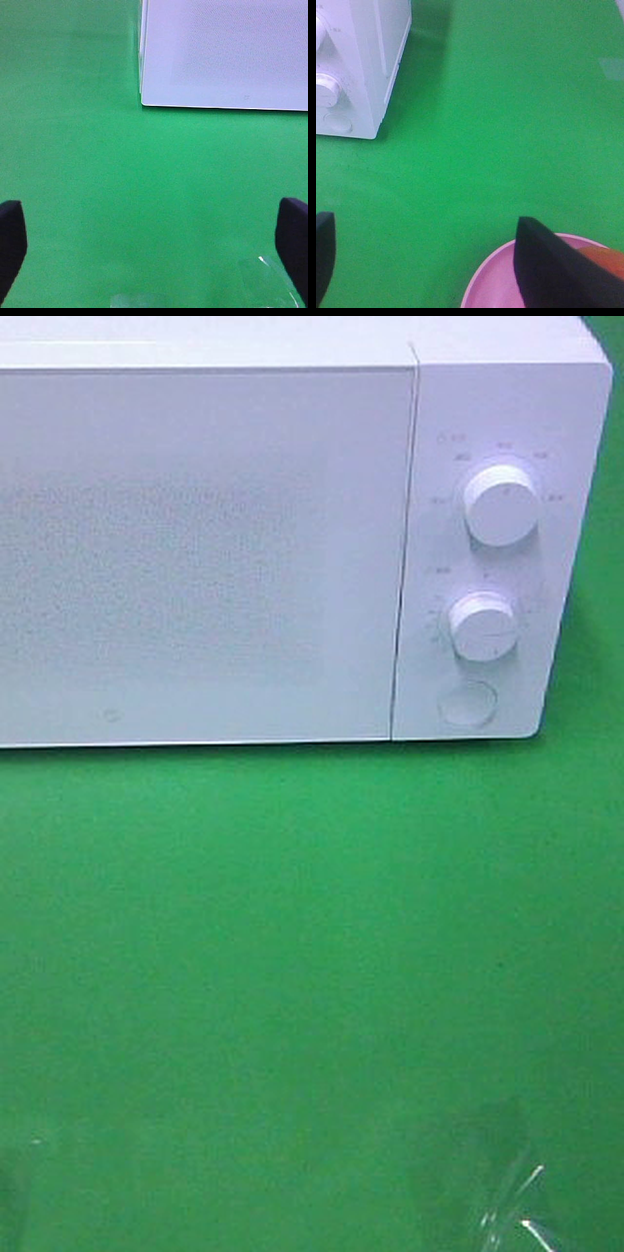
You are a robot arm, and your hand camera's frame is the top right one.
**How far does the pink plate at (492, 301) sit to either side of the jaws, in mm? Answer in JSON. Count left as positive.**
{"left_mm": -63}

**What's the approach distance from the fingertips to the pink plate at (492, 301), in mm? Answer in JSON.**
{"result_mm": 150}

